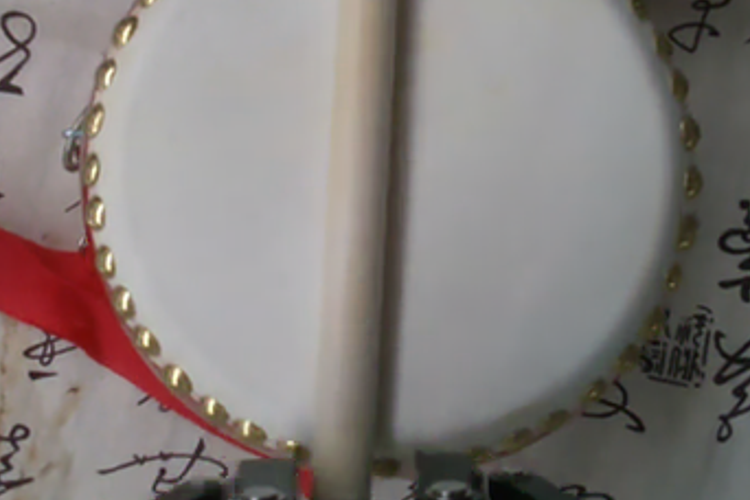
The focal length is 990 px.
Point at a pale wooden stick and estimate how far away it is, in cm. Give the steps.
Position in the image: (358, 161)
Edge pixels: (329, 155), (388, 158)
Size in the image = sqrt((388 - 329)^2 + (158 - 155)^2) = 59 px
Real size ≈ 1.5 cm
Depth = focal length * real size / size in the image = 990 * 1.5 / 59 = 25.2 cm
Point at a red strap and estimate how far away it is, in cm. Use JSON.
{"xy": [38, 281], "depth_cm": 35.0}
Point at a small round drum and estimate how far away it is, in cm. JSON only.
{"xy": [544, 183], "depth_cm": 25.4}
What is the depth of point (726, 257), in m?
0.373
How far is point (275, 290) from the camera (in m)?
0.248
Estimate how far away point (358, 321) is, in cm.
24.5
